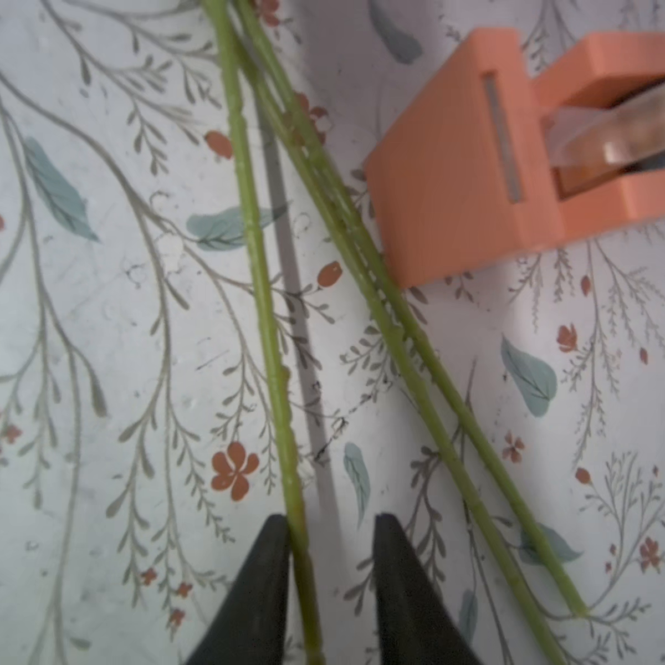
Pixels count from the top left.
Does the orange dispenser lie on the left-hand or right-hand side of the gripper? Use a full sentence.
Relative to the end effector, the orange dispenser falls on the right.
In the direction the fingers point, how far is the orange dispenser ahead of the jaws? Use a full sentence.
The remaining forward travel before the fingers are even with the orange dispenser is 2.5 cm.
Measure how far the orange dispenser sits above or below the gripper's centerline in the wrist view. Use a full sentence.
The gripper-frame vertical offset from the gripper line to the orange dispenser comes out to 7.4 cm up.
